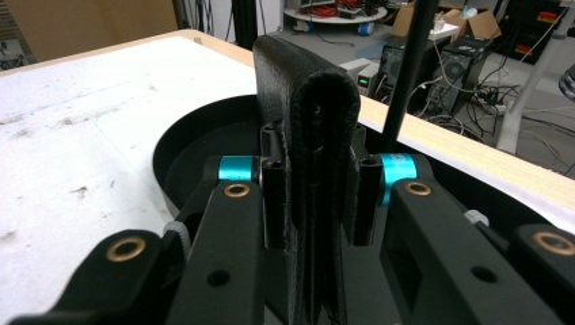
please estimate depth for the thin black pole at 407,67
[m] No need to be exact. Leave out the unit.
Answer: 0.18
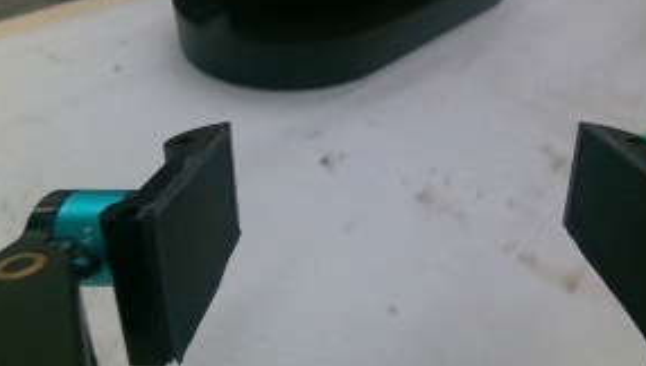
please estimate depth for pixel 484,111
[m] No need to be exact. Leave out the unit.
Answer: 0.27
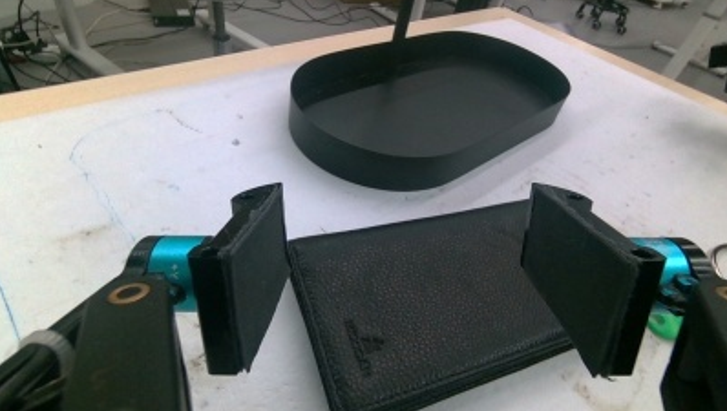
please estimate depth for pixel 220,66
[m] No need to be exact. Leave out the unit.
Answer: 0.38
